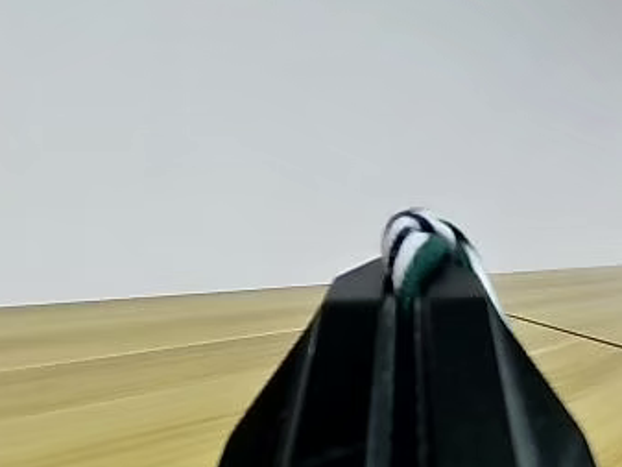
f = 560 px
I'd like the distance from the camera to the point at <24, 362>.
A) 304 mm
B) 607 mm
B)
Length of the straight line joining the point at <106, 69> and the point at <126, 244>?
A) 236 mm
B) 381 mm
A)
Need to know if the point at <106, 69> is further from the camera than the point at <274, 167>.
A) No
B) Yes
A)
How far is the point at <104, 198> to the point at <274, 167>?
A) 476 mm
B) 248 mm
B)
